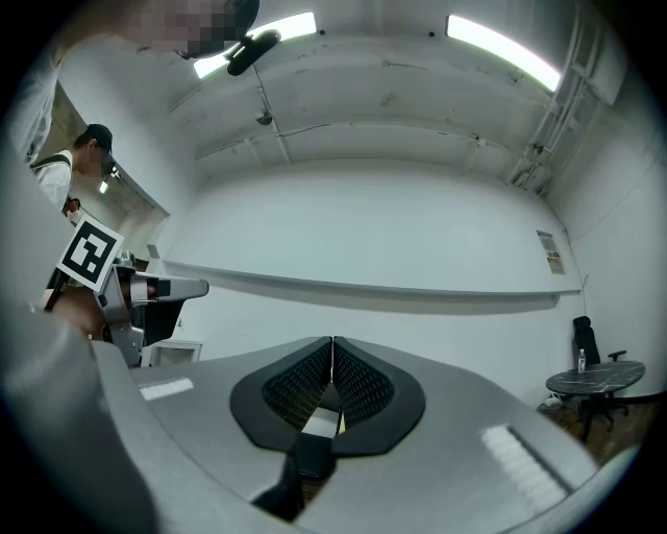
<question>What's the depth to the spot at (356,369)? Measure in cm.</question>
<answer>8.0</answer>
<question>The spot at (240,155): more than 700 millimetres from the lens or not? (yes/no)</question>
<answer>yes</answer>
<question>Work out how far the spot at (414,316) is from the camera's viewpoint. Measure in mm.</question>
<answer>1102</answer>
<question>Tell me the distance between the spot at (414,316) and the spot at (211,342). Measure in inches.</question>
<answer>70.5</answer>
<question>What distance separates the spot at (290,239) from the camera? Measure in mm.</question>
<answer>1331</answer>
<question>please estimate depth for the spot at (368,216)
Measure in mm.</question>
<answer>1340</answer>
